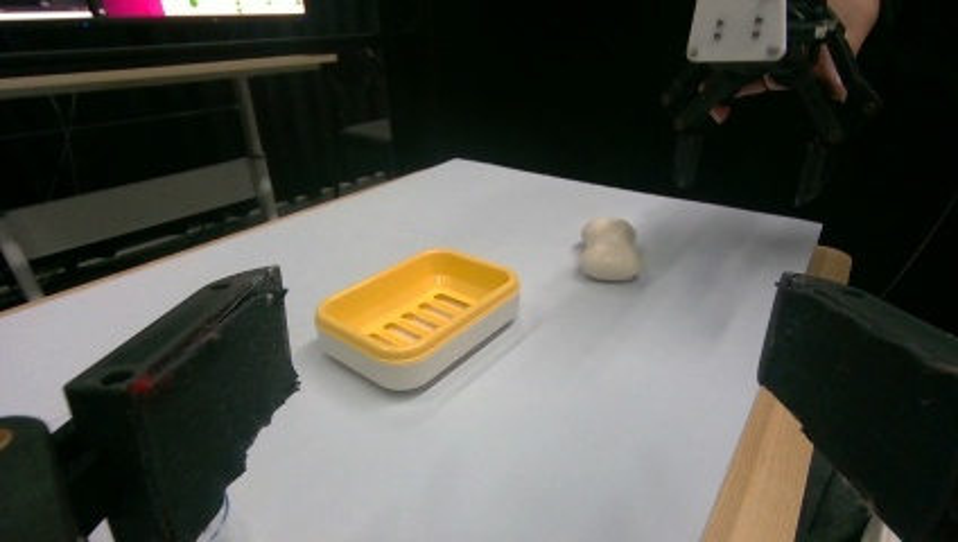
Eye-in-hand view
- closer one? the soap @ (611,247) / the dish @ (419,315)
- the dish
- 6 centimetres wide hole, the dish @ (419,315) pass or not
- no
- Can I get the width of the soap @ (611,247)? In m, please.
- 0.047 metres
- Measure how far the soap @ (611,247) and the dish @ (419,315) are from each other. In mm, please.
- 174 millimetres
